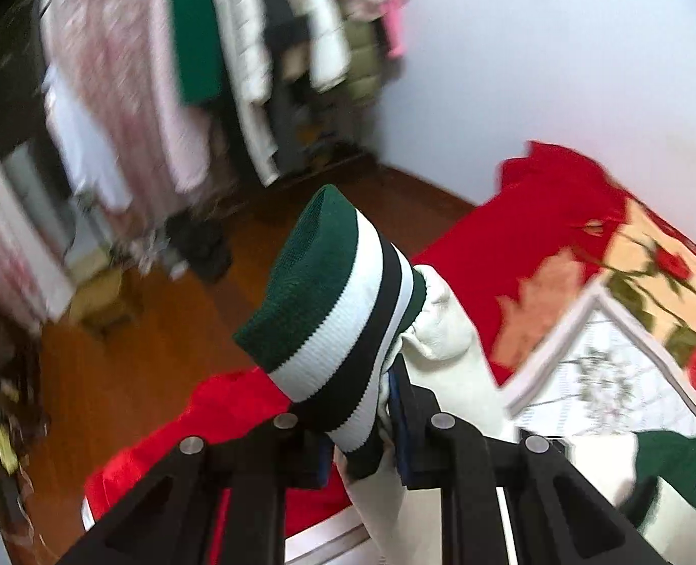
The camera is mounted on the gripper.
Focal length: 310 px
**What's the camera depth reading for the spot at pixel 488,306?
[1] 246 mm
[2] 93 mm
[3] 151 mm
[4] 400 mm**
4

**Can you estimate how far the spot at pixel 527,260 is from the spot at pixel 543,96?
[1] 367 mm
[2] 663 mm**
2

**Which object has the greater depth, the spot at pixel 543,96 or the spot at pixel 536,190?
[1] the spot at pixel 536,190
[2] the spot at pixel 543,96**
2

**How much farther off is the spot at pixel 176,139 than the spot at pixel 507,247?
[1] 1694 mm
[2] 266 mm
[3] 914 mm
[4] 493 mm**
2

